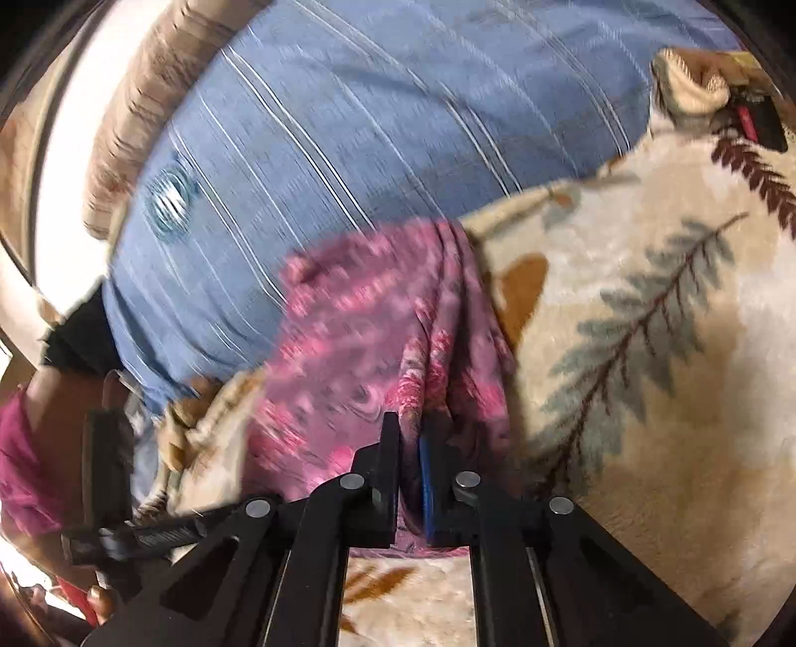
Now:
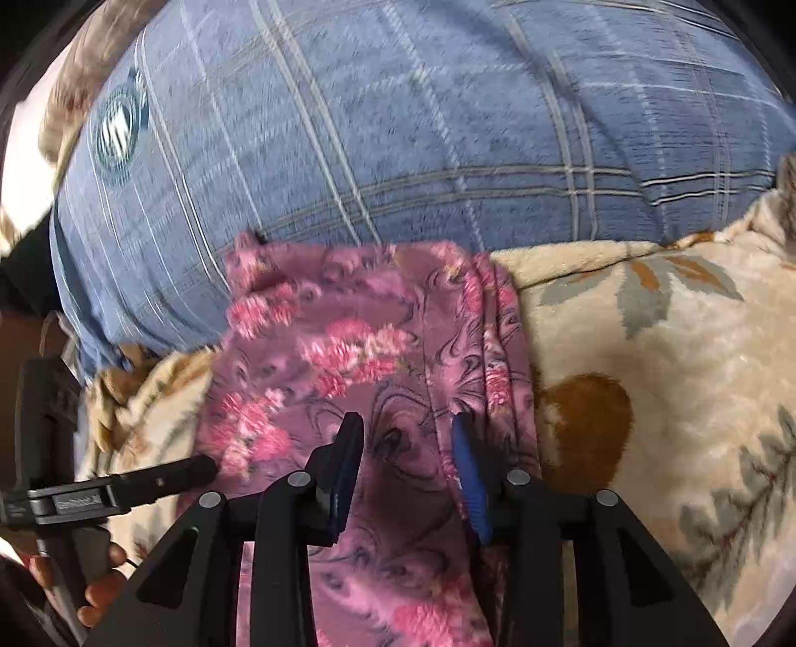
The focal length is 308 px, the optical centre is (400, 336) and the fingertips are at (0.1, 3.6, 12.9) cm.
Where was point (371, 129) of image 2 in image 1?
[358, 167]
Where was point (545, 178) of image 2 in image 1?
[469, 164]
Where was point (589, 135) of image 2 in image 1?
[486, 128]
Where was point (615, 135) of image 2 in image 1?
[505, 120]
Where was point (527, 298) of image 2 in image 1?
[481, 241]
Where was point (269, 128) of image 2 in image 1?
[294, 180]
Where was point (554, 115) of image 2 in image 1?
[460, 124]
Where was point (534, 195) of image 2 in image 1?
[466, 177]
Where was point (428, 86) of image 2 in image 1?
[382, 131]
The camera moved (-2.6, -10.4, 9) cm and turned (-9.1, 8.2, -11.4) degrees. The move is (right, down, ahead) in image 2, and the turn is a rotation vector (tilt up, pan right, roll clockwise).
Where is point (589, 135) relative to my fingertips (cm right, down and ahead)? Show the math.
Same point in image 1: (486, 128)
Lens distortion: too large to triangulate
Estimated depth ≈ 14.5 cm
Right of the camera ≈ 12.8 cm
Down from the camera ≈ -13.7 cm
From the fingertips = (right, down, depth) - fingertips = (12.8, -13.7, 14.5) - (0.1, 3.6, 12.9) = (12.7, -17.3, 1.6) cm
Would closing now pinch that exact spot? no
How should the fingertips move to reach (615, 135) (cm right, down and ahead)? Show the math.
Same point in image 1: (505, 120)
Lens distortion: too large to triangulate
Estimated depth ≈ 13.8 cm
Right of the camera ≈ 14.9 cm
Down from the camera ≈ -13.9 cm
From the fingertips = (right, down, depth) - fingertips = (14.9, -13.9, 13.8) - (0.1, 3.6, 12.9) = (14.8, -17.5, 0.9) cm
Would closing now pinch that exact spot? no
